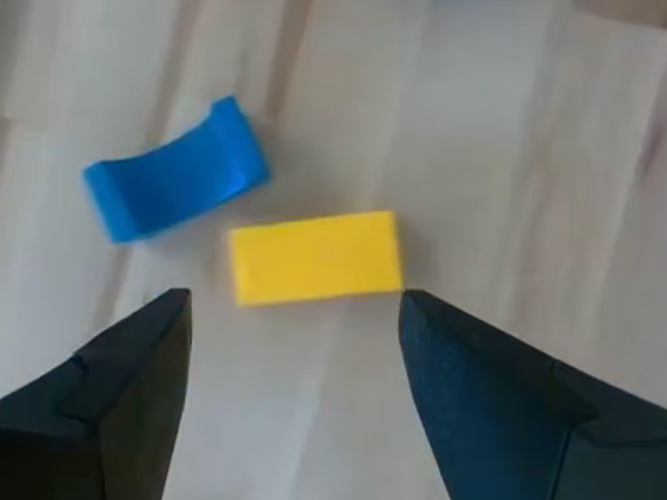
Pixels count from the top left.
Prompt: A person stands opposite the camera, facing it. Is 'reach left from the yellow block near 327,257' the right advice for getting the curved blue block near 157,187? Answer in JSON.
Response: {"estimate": "no"}

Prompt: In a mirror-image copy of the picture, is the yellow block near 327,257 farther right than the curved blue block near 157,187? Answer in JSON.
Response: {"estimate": "no"}

